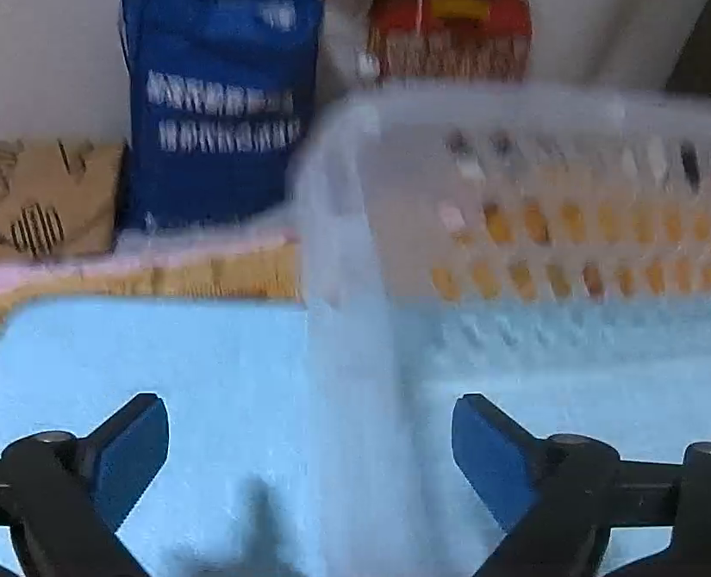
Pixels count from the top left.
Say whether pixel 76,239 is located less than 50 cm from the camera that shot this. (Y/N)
N
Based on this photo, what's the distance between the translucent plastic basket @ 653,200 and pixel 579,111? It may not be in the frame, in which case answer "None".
about 5.4 cm
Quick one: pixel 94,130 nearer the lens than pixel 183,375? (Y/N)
N
